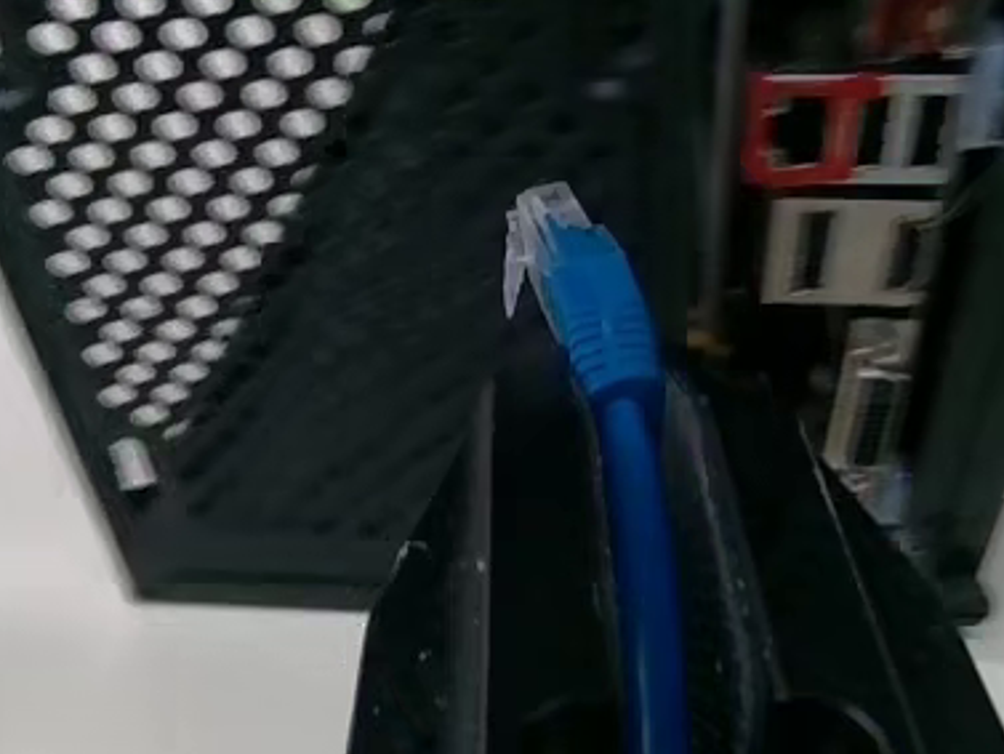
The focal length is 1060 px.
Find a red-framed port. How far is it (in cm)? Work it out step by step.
Pixel: (845, 97)
Opposite edges: (747, 130), (858, 130)
Apparent size = 858 - 747 = 111 px
Actual size ≈ 1.7 cm
Distance = focal length × actual size / apparent size = 1060 × 1.7 / 111 = 16.2 cm
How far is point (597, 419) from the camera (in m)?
0.077
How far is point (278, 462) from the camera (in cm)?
21.1
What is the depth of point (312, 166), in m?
0.167
